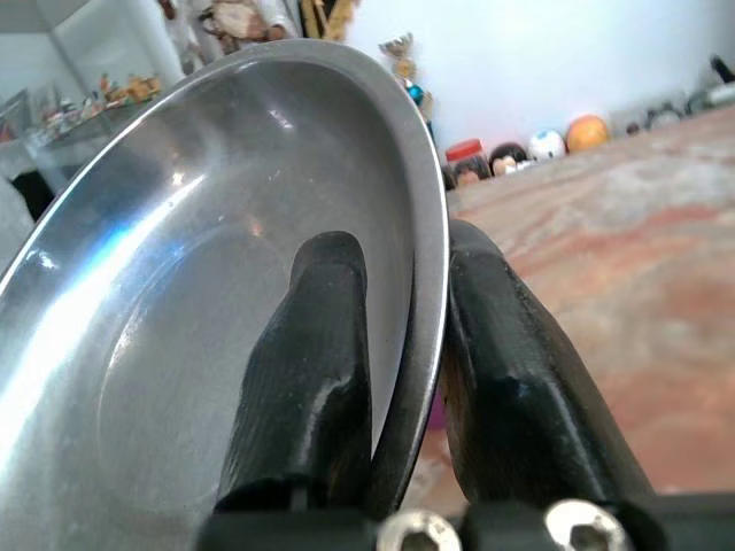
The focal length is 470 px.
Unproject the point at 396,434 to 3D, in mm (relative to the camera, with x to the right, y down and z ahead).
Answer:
(4, 23, 65)

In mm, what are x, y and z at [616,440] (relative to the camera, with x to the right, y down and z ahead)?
(37, 25, 68)

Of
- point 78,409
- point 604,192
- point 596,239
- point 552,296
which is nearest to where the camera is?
point 78,409

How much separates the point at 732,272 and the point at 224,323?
0.373 metres

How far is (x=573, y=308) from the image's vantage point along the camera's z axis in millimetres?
392

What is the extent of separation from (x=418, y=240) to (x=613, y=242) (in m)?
0.458

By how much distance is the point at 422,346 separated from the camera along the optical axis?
0.068 metres

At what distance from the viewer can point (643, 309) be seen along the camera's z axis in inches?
13.78

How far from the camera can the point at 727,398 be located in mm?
250

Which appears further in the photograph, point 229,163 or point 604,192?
point 604,192

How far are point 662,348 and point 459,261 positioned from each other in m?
0.294

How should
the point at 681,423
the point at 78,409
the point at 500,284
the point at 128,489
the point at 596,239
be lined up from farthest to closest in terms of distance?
1. the point at 596,239
2. the point at 681,423
3. the point at 78,409
4. the point at 128,489
5. the point at 500,284

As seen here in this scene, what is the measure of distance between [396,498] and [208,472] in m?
0.083

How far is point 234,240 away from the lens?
170 millimetres

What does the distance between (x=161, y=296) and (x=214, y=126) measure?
0.069 m

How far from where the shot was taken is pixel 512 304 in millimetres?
67

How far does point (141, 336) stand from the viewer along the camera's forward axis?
178 millimetres

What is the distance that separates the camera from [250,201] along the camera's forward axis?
0.171 metres

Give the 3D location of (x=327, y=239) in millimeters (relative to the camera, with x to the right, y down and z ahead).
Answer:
(-7, -6, 90)

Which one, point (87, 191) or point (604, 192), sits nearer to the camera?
point (87, 191)

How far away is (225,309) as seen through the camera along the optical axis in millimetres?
156

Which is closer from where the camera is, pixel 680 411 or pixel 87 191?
pixel 87 191

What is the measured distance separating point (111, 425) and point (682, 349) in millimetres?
321
